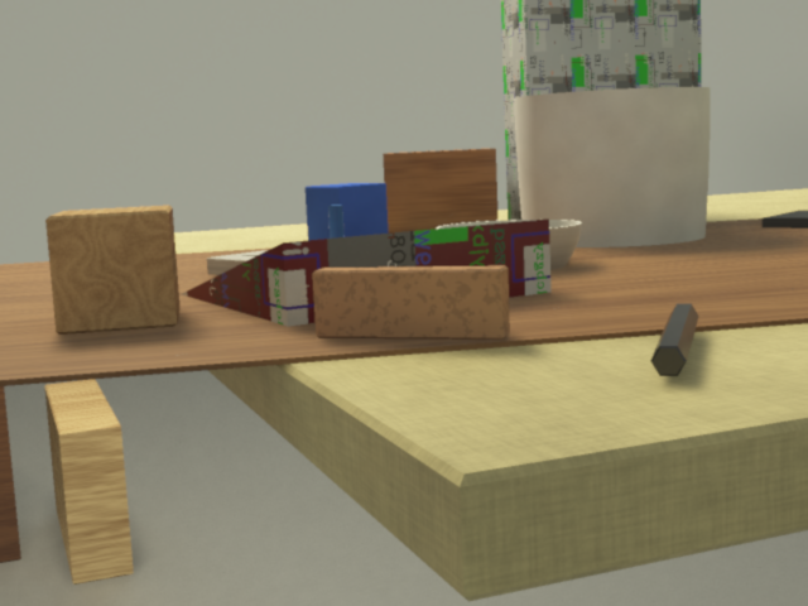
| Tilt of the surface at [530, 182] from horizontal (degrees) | 87° |
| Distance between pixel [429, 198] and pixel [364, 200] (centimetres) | 9.0 cm |
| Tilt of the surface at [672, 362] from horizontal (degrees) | 90° |
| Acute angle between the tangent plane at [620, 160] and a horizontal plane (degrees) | 88° |
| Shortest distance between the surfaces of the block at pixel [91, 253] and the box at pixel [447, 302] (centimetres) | 6.9 cm |
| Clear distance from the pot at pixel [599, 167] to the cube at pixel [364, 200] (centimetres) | 10.0 cm |
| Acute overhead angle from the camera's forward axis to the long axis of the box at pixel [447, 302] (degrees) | 72° |
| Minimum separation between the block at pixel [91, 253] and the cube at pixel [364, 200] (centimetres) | 29.0 cm |
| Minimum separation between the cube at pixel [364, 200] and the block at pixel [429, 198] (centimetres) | 4.0 cm |
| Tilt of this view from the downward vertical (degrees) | 82° |
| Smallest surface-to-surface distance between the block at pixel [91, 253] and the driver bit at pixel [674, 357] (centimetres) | 18.9 cm |
